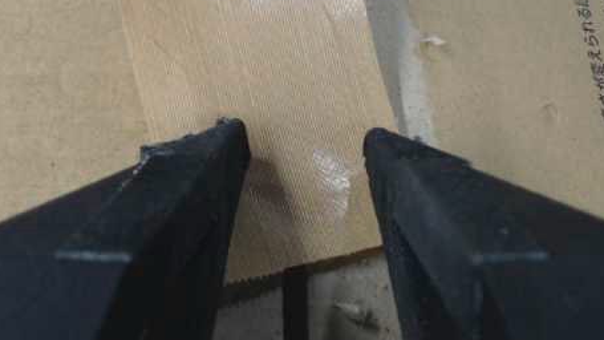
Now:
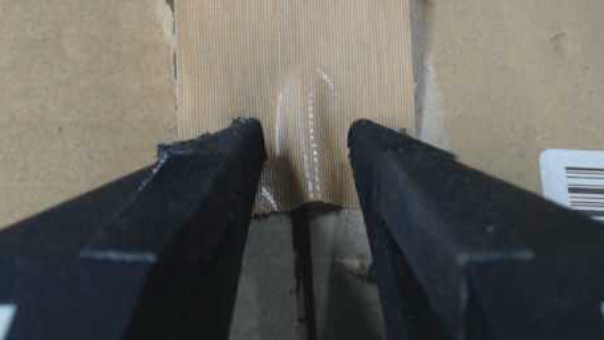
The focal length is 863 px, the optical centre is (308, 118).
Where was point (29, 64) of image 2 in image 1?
[29, 104]
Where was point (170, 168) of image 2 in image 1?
on the gripper
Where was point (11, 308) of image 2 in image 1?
on the gripper
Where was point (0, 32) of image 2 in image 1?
[2, 71]
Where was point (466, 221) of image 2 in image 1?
on the gripper
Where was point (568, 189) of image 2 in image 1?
hidden
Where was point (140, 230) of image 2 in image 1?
on the gripper
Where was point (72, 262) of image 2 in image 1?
on the gripper
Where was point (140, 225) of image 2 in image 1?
on the gripper
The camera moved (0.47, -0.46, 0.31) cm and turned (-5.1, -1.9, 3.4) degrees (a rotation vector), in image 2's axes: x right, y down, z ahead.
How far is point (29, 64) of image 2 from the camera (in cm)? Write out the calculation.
Match in image 1: (29, 104)
Lens distortion: small
Corrected for the turn = (29, 104) rotated by (5.1, 1.9, -3.4) degrees = (56, 43)
Disparity in x = 56 − 29 = 27 px
Pixels from centre = 56 − 308 = -252 px
Depth = (focal length × move right − pixels from centre × move ahead) ÷ disparity = (863 × 0.47 − (-252) × 0.31) ÷ 27 = (405.61 − (-78.12)) ÷ 27 = 483.73 ÷ 27 = 17.9 cm
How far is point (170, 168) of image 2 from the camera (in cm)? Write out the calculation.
Match in image 1: it moves with the camera, so can't triangulate
Estimated depth ≈ 12.6 cm
